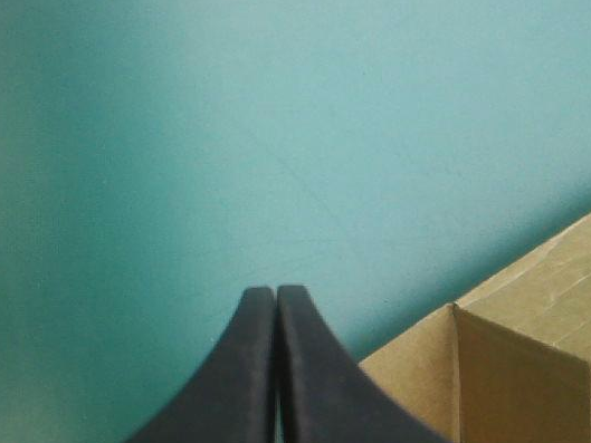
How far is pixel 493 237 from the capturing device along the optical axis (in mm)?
445

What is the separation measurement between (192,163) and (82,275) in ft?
0.381

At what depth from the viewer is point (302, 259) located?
421mm

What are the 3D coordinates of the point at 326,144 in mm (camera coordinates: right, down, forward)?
(26, -63, 448)

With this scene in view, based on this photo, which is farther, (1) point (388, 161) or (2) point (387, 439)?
(1) point (388, 161)

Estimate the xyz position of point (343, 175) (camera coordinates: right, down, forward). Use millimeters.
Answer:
(38, -37, 443)

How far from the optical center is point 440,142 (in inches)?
18.16

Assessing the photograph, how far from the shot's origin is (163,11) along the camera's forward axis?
460mm

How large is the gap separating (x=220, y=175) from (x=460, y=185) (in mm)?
194

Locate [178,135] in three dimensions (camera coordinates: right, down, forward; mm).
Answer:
(-94, -69, 433)

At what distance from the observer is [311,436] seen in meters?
0.068

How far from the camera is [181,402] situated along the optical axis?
0.077m

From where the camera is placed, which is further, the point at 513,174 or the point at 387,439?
the point at 513,174

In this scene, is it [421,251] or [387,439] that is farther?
[421,251]

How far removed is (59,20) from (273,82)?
0.186 meters

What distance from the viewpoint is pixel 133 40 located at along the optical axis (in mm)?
450

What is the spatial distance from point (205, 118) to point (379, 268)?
0.182m

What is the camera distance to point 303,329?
0.318 feet

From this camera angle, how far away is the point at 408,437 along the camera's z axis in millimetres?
67

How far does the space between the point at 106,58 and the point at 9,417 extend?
27.6cm

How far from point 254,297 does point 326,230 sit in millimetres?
321
